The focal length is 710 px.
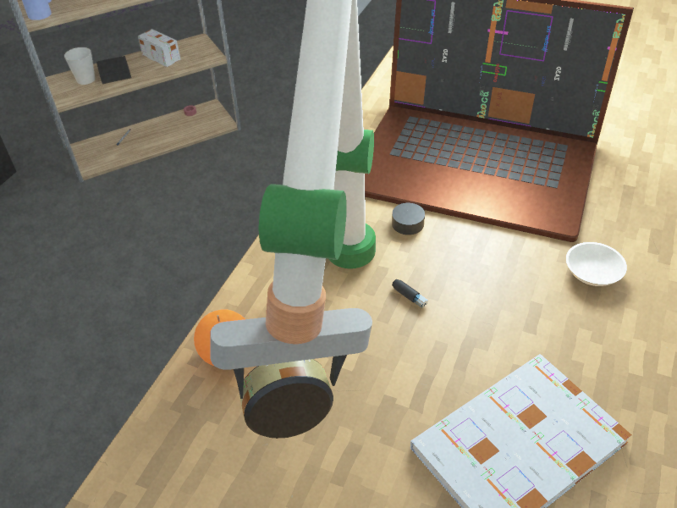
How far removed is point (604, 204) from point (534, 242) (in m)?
0.141

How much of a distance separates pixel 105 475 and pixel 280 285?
0.361 metres

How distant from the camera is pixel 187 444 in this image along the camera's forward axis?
797 mm

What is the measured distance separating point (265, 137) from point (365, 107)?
157.9 centimetres

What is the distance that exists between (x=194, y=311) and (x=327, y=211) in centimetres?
171.5

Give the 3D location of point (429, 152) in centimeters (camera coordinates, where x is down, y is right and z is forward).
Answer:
(-16.1, 14.5, 113.6)

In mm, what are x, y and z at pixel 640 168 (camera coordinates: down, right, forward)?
(-133, 471, 1110)

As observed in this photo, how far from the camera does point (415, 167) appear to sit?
111.3 cm

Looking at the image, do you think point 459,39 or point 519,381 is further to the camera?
point 459,39

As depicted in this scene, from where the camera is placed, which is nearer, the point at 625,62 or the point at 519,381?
the point at 519,381

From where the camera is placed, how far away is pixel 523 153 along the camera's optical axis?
3.694 feet

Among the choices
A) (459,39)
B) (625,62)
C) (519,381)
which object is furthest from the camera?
(625,62)

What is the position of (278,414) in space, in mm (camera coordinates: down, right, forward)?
(148, -55, 657)

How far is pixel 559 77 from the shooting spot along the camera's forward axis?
1.103 meters

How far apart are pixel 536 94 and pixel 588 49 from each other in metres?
0.103

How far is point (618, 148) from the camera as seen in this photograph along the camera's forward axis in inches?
45.20

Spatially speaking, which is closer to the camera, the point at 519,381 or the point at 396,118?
the point at 519,381

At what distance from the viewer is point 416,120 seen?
1199mm

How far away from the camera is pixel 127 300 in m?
2.209

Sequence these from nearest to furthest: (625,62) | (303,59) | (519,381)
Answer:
(303,59) < (519,381) < (625,62)

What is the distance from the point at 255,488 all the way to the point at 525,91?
2.434ft

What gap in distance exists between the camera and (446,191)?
3.506ft

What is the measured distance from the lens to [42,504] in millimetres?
1745
